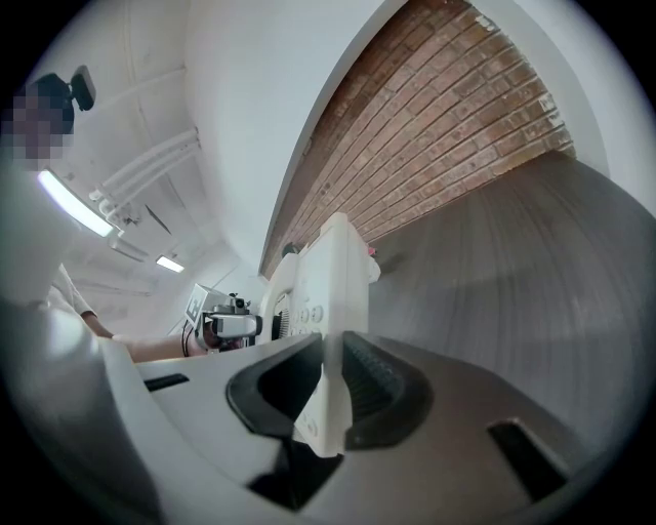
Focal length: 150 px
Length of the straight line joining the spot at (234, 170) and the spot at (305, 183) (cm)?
Approximately 77 centimeters

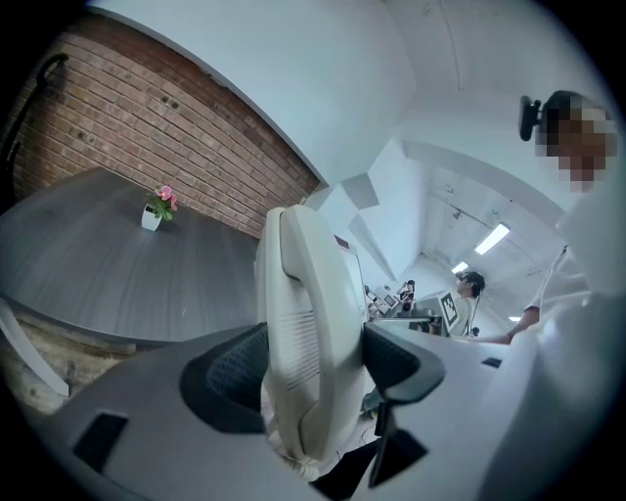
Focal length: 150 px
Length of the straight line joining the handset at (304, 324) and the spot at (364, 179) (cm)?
Approximately 111 centimeters

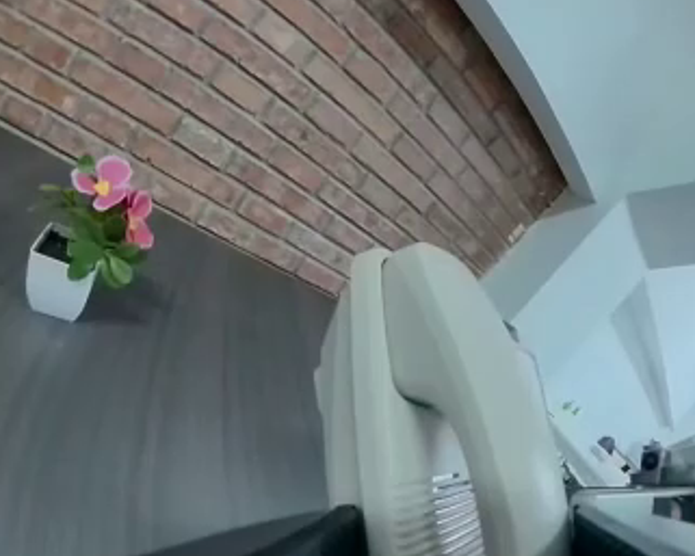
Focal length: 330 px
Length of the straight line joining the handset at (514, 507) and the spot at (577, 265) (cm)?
Approximately 91 centimeters

